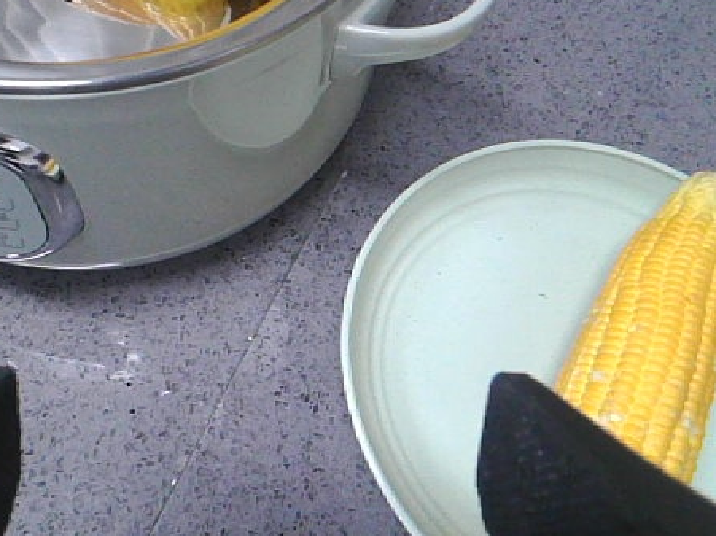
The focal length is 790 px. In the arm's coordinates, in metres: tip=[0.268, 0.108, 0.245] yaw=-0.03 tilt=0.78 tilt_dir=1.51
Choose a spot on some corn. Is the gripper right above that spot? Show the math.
Corn: at (642, 366)
Going straight down, the gripper lands at: (230, 516)
Error right in the image ≈ 0.142 m
Error up in the image ≈ 0.049 m
Image right, in the arm's axes = (cos(yaw), sin(yaw)) = (cos(-0.03), sin(-0.03)) = (1.000, -0.030)
Image up, in the arm's axes = (-sin(yaw), cos(yaw)) = (0.030, 1.000)
Move = error right * image right + error up * image up = 0.142 * (1.000, -0.030) + 0.049 * (0.030, 1.000) = (0.143, 0.045) m
Goal = tip + move = (0.268, 0.108) + (0.143, 0.045) = (0.411, 0.153) m
Distance to move = sqrt(0.143^2 + 0.045^2) = 0.150 m
Lined up (within 0.02 m)? 0.150 >= 0.02, so no
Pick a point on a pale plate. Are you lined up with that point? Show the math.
Pale plate: at (478, 272)
Going straight down, the gripper lands at: (230, 516)
Error right in the image ≈ 0.103 m
Error up in the image ≈ 0.099 m
Image right, in the arm's axes = (cos(yaw), sin(yaw)) = (cos(-0.03), sin(-0.03)) = (1.000, -0.030)
Image up, in the arm's axes = (-sin(yaw), cos(yaw)) = (0.030, 1.000)
Move = error right * image right + error up * image up = 0.103 * (1.000, -0.030) + 0.099 * (0.030, 1.000) = (0.106, 0.096) m
Goal = tip + move = (0.268, 0.108) + (0.106, 0.096) = (0.374, 0.204) m
Distance to move = sqrt(0.106^2 + 0.096^2) = 0.143 m
Lined up (within 0.02 m)? 0.143 >= 0.02, so no
